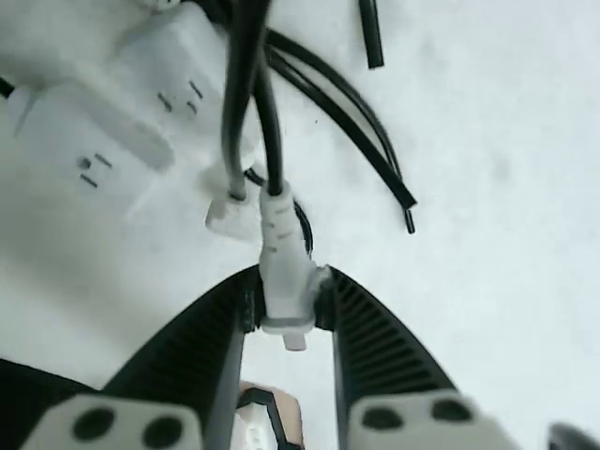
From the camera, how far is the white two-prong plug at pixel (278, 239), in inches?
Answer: Looks like 4.6 in.
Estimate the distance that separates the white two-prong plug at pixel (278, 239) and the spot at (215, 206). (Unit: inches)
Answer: ~2.5 in
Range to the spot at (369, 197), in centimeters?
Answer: It's 17.4 cm away.
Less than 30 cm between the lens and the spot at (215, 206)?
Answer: yes
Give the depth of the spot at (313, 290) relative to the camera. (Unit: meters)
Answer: Depth: 0.127 m.
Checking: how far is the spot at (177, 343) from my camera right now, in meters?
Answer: It's 0.097 m away.
